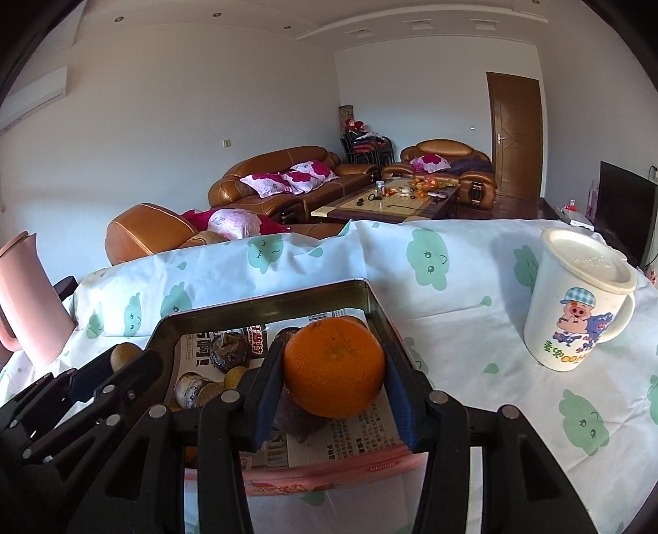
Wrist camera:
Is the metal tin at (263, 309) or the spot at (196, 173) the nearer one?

metal tin at (263, 309)

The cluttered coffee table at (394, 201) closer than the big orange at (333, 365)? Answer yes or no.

no

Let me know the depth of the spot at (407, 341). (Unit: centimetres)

20.8

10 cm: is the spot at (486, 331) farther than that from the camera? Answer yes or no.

yes

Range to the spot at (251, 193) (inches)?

88.2

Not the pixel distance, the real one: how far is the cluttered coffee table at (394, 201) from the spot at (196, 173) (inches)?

78.3

